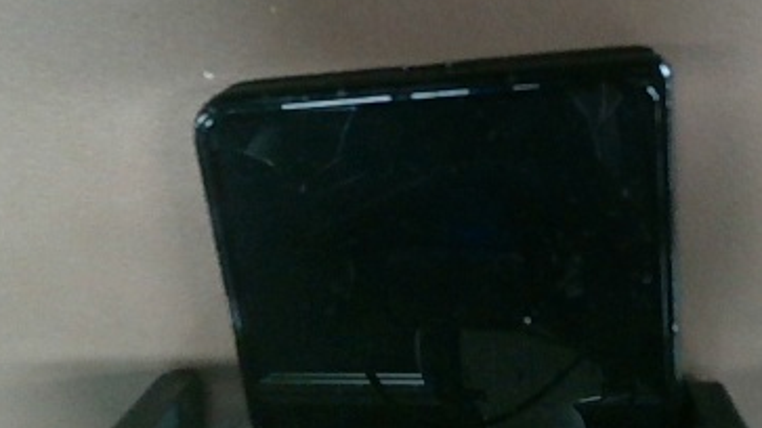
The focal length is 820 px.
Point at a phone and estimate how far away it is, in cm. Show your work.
Position in the image: (443, 236)
Opposite edges: (236, 339), (674, 324)
Apparent size = √((674 - 236)² + (339 - 324)²) = 438 px
Real size ≈ 7.1 cm
Distance from the camera = focal length × real size / apparent size = 820 × 7.1 / 438 = 13.3 cm
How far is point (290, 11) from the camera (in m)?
0.12
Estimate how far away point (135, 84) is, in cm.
12.6
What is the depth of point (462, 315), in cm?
13.0
